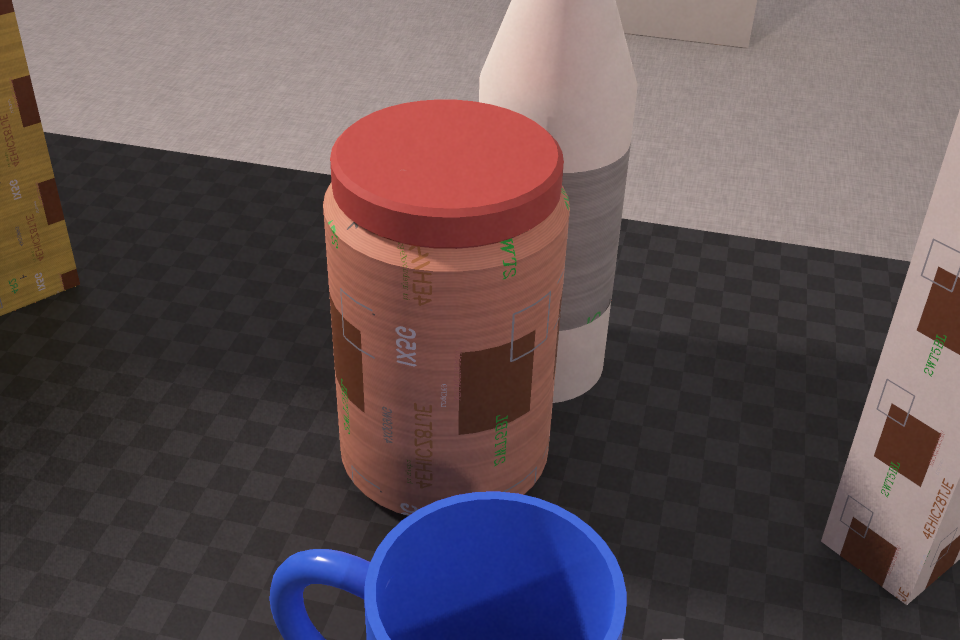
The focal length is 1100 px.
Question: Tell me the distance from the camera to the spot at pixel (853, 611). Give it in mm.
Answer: Close to 396 mm.

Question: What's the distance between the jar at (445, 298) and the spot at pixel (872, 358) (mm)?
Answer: approx 250 mm

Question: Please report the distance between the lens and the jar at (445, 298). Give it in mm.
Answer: Depth: 354 mm.

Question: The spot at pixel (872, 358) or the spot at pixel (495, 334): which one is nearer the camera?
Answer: The spot at pixel (495, 334).

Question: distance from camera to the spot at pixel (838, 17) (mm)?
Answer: That's 3150 mm.

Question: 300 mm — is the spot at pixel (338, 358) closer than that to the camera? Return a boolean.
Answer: false

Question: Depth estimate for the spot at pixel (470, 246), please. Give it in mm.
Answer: Close to 347 mm.

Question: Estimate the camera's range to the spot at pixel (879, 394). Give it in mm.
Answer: Estimated at 372 mm.

